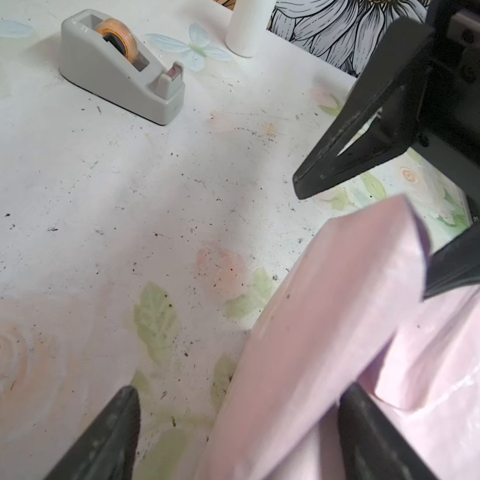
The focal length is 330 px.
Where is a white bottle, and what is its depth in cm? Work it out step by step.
Position in the image: (254, 11)
Edges: (236, 1), (273, 12)
Apparent size = √((273 - 236)² + (12 - 1)²) = 39 px
Physical size ≈ 5.0 cm
Distance from the camera = focal length · physical size / apparent size = 330 · 5.0 / 39 = 42.3 cm
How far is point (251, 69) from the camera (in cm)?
46.8
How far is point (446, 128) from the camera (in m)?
0.160
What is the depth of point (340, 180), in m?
0.162
